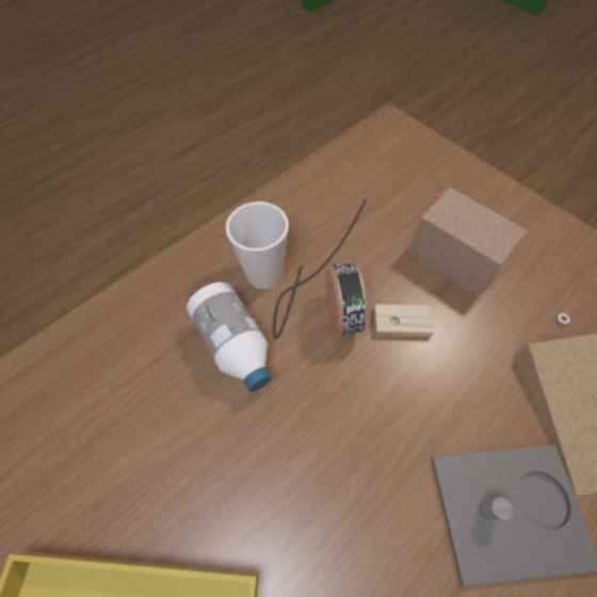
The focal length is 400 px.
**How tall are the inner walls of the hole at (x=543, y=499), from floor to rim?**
around 7 mm

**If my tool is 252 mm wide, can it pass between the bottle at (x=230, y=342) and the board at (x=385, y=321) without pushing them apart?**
no

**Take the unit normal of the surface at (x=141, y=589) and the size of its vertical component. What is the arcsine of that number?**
around 90°

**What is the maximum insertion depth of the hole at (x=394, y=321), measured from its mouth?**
around 10 mm

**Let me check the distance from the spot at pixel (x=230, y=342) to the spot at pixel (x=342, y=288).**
around 137 mm

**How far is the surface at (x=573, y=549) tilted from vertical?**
around 90°

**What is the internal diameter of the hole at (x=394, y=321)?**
around 13 mm

